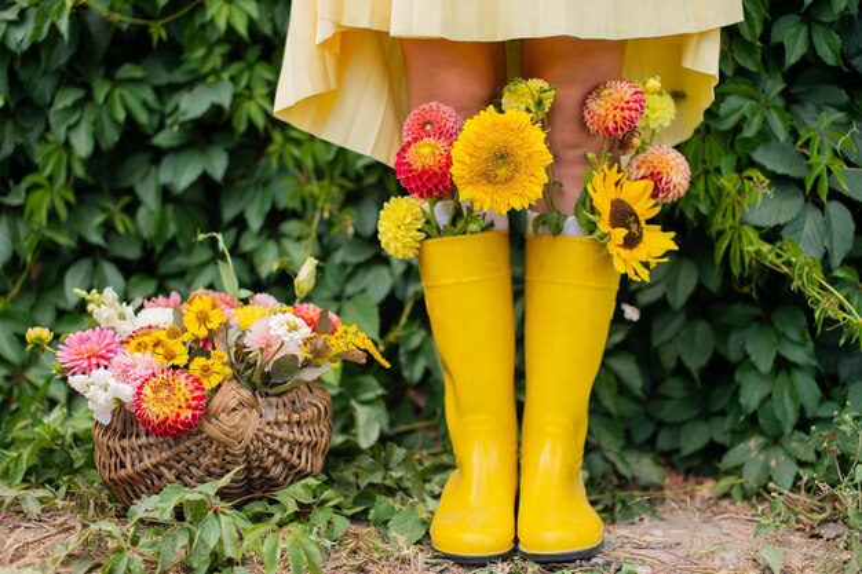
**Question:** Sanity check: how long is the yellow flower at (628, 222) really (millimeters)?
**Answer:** 132 millimeters

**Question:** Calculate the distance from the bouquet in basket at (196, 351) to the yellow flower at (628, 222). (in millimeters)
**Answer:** 526 millimeters

